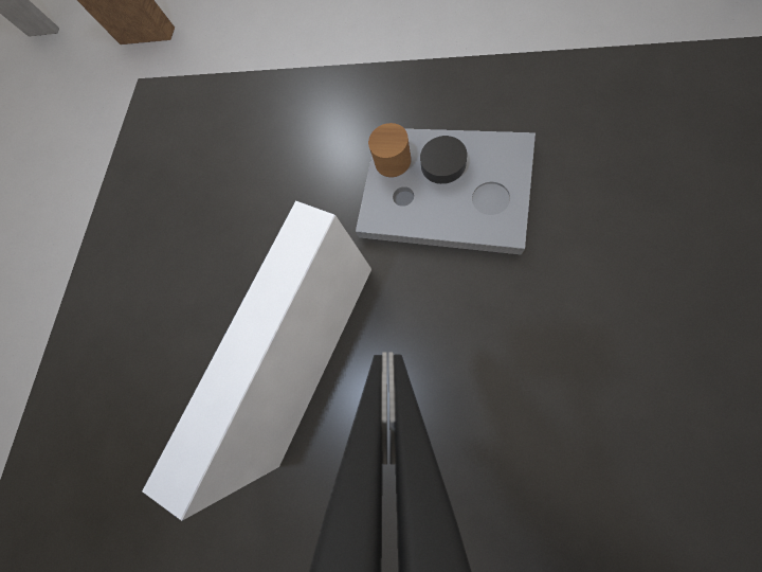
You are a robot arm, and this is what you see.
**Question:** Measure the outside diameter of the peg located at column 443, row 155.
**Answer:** Approx. 46 mm

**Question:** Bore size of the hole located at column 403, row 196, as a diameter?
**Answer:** Approx. 22 mm

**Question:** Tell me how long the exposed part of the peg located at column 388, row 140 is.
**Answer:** Approx. 34 mm

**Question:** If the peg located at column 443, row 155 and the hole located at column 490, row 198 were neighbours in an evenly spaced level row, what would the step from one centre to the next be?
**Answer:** Approx. 62 mm

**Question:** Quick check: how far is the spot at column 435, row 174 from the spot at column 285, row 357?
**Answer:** Approx. 221 mm

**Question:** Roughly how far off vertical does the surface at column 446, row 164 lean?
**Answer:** Approx. 90 deg

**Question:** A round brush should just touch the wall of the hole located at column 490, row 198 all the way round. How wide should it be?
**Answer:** Approx. 36 mm

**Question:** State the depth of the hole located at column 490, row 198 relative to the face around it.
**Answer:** Approx. 3 mm

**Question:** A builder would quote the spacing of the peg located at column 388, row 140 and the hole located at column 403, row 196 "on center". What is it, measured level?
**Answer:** Approx. 44 mm

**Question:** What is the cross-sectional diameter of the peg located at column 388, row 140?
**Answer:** Approx. 39 mm

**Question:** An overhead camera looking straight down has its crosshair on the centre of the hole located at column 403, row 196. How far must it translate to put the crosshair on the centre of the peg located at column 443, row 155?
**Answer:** Approx. 53 mm

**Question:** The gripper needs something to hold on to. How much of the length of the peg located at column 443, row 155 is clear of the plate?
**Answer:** Approx. 14 mm

